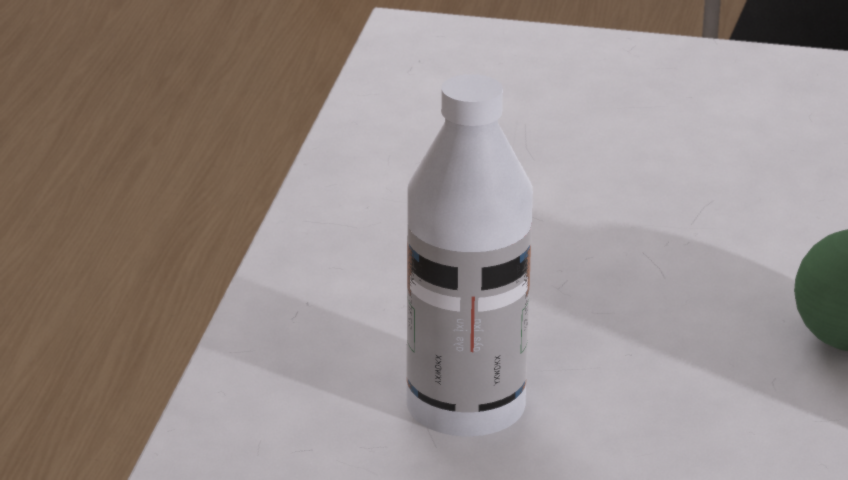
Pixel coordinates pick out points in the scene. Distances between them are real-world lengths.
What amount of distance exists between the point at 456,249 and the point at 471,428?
10.7cm

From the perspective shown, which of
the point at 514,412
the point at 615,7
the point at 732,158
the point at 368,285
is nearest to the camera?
the point at 514,412

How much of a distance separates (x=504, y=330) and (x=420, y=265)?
5.5 centimetres

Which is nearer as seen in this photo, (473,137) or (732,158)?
(473,137)

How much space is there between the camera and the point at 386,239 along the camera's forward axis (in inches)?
55.57

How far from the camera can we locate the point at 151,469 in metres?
1.212

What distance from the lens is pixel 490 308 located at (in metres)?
1.202

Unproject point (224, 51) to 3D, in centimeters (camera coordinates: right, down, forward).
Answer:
(-28.3, -26.8, 341.3)

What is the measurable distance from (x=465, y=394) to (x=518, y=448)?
0.039m

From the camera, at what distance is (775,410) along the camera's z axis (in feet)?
4.138

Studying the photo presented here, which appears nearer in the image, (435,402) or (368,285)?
(435,402)

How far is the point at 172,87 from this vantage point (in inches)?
130.48

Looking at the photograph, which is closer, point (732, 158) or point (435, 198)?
point (435, 198)

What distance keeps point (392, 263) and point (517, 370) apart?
176mm

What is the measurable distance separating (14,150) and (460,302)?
2037 millimetres

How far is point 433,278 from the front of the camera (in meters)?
1.197

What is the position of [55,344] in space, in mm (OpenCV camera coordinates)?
(-422, 120, 2749)

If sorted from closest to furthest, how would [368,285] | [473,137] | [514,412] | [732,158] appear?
[473,137] < [514,412] < [368,285] < [732,158]

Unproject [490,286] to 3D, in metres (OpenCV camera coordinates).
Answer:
(0.033, 0.023, 1.195)

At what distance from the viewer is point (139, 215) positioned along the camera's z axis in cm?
300.7

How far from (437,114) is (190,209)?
1.502 metres

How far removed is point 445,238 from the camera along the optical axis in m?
1.182

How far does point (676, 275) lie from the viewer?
137.9 centimetres
